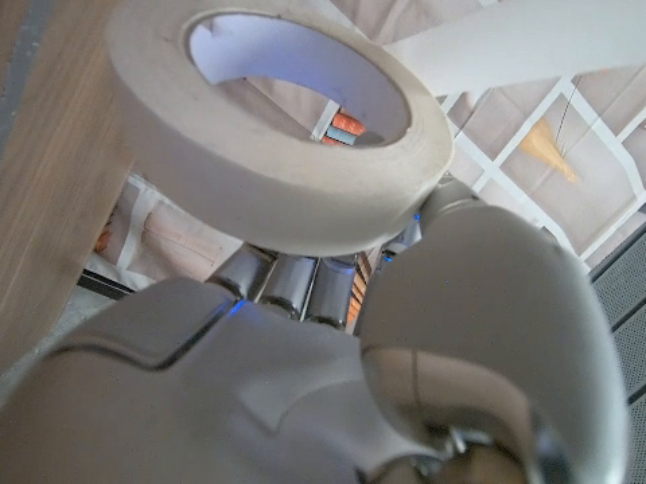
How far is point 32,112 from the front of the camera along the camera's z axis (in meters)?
0.261

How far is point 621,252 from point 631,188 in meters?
0.966

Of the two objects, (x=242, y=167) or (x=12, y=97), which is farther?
(x=12, y=97)

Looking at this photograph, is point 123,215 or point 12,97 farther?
point 123,215

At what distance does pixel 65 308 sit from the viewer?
583mm

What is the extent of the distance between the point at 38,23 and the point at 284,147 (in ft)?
0.866

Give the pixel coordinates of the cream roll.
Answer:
[281,128]

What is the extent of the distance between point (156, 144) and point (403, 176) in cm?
6.6

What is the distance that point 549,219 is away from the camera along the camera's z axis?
57.8 centimetres

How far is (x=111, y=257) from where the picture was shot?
0.582m

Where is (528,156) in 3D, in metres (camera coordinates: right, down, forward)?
(0.373, -0.143, 0.527)

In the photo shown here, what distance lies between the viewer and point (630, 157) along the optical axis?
1.744 feet

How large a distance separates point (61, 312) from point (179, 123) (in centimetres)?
68.7

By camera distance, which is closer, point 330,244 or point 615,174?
point 330,244

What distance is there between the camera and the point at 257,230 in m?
0.081

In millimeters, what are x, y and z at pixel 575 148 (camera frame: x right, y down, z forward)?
(458, -156, 523)

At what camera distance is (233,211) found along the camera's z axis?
0.258 ft

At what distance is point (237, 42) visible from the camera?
127mm
